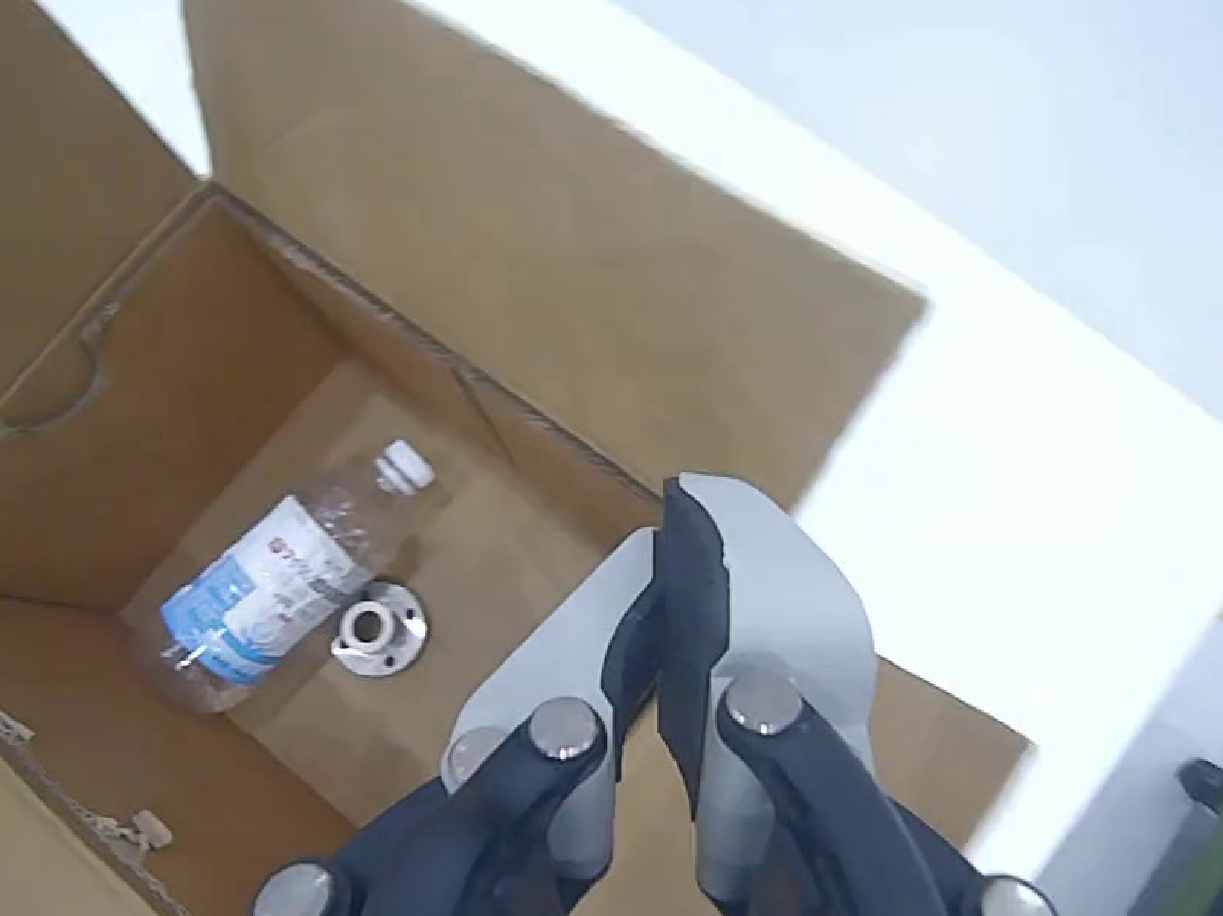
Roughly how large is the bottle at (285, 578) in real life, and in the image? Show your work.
True size ≈ 17.7 cm
Endpoints: (162, 686), (423, 459)
Size in pixels = √((423 − 162)² + (686 − 459)²) = 346 px
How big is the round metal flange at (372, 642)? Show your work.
True size ≈ 5.5 cm
Endpoints: (347, 668), (417, 598)
Size in pixels = √((417 − 347)² + (668 − 598)²) = 99 px
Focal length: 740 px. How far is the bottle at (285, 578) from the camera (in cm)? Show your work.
Distance = focal length × true size ÷ size in pixels = 740 × 17.7 ÷ 346 = 37.9 cm
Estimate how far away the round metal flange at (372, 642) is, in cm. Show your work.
Distance = focal length × true size ÷ size in pixels = 740 × 5.5 ÷ 99 = 41.1 cm
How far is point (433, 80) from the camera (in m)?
0.226
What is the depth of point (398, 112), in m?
0.242
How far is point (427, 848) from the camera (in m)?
0.073
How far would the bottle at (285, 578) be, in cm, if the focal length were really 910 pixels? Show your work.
Distance = focal length × true size ÷ size in pixels = 910 × 17.7 ÷ 346 = 46.6 cm
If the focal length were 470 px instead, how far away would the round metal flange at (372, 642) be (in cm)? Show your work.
Distance = focal length × true size ÷ size in pixels = 470 × 5.5 ÷ 99 = 26.1 cm
